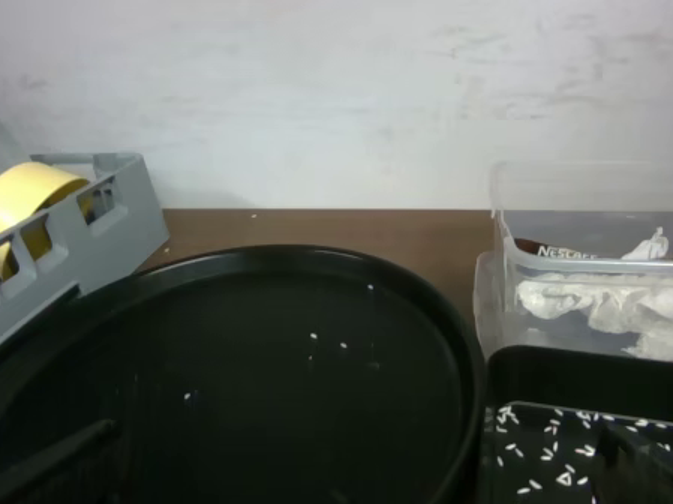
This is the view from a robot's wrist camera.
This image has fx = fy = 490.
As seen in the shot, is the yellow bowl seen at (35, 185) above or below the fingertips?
Above.
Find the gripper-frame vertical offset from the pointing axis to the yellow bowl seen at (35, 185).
Down: 0.038 meters.
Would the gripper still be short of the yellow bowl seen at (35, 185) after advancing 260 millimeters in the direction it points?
Yes.
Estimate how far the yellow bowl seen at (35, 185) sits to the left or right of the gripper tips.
Left: 0.286 meters.
